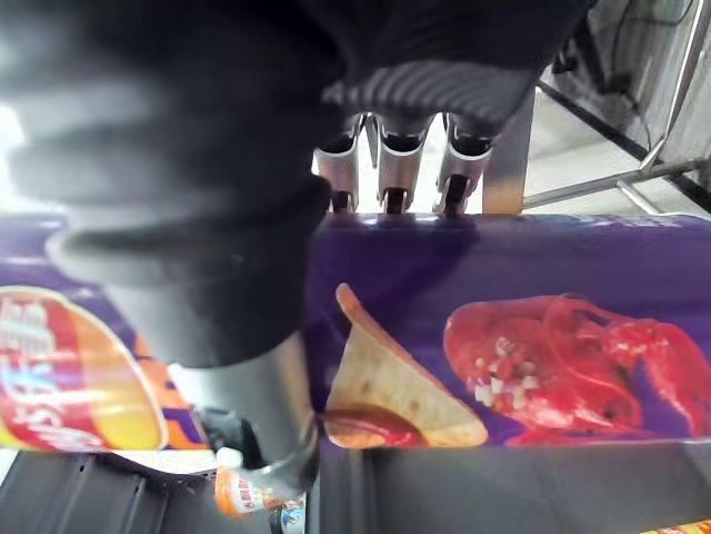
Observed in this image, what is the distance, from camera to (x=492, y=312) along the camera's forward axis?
0.290 ft

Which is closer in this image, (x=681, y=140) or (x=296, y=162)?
(x=296, y=162)

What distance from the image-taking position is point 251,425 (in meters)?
0.071

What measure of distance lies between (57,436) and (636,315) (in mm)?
158

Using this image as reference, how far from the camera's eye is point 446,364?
88mm

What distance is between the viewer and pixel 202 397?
67 mm

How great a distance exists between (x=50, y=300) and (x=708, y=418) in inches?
6.91

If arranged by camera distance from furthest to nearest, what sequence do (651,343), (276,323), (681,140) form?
(681,140)
(651,343)
(276,323)

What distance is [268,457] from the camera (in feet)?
0.251

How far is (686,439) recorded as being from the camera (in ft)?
0.297

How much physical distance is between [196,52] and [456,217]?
78mm

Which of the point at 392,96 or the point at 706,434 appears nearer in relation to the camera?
the point at 392,96

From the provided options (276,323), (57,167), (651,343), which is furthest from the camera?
(651,343)

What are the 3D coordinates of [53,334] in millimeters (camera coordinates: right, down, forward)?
(-73, 13, 83)

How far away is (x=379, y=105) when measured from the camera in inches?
2.41

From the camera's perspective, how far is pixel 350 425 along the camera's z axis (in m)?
0.091

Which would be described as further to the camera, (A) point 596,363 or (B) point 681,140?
(B) point 681,140

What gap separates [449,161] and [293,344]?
7.8 centimetres

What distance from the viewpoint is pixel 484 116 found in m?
0.068

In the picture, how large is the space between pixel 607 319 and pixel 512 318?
2.5 centimetres

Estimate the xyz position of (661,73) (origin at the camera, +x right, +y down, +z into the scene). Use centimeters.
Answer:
(83.6, -54.9, 87.4)

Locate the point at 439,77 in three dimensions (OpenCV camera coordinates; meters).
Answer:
(0.016, -0.035, 0.058)
